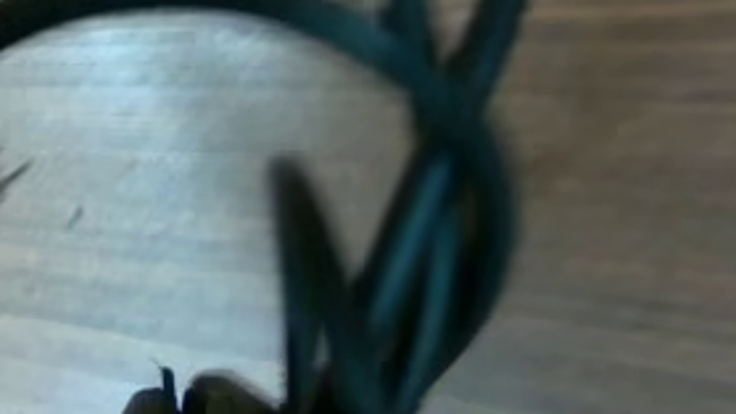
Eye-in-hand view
Measure the surface at 217,270 to the surface at 708,294, straight line. 10.3 centimetres
What's the distance from my viewpoint to the surface at 117,341? 22.2 centimetres
The surface at 708,294 is how far from the camera? 17.3 centimetres
Estimate the distance from the camera to the surface at 642,156. 17.3 centimetres
The surface at 296,148 is how far from the camera? 19.6 centimetres
